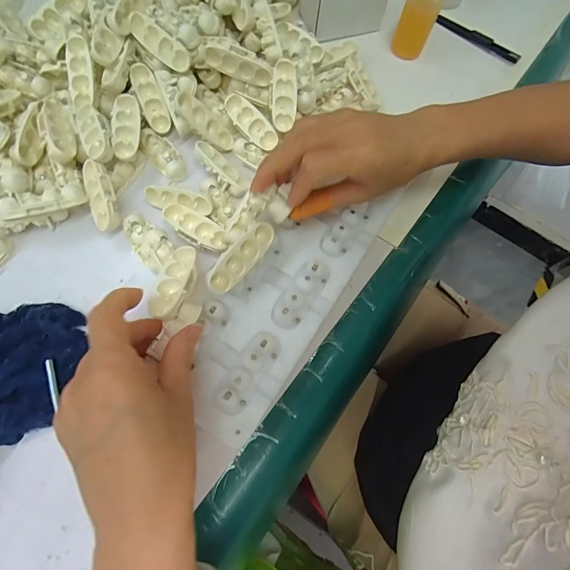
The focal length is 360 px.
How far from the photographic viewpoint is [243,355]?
26.4 centimetres

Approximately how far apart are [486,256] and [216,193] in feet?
4.052

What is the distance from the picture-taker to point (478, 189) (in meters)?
0.364

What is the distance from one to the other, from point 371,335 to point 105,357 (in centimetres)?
20.9

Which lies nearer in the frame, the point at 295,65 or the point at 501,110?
the point at 501,110

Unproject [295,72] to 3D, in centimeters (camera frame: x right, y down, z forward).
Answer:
(1.0, -20.0, 33.7)

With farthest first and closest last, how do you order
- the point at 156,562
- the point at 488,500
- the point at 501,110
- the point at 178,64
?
the point at 178,64 → the point at 501,110 → the point at 488,500 → the point at 156,562

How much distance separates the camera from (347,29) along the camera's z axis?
1.372 ft

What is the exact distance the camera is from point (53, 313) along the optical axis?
270 mm

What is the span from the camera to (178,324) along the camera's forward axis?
0.832ft

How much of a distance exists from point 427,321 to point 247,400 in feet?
0.994

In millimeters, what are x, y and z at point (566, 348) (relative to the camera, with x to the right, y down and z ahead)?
(183, 42, 232)

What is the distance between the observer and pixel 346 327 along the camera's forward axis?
300 mm

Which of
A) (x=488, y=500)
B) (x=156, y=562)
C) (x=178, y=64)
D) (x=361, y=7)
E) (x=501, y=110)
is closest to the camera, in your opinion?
(x=156, y=562)

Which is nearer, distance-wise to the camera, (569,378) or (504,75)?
(569,378)

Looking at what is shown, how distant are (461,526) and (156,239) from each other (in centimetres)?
29.0

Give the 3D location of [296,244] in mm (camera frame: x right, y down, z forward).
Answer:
(9, -34, 301)

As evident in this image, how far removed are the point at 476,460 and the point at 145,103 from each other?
40.2cm

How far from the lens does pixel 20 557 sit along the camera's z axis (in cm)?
23.0

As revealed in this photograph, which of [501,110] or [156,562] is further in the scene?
[501,110]

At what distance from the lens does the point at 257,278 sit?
293 mm

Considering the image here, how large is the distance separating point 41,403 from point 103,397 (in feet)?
0.425

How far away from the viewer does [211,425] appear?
9.79 inches
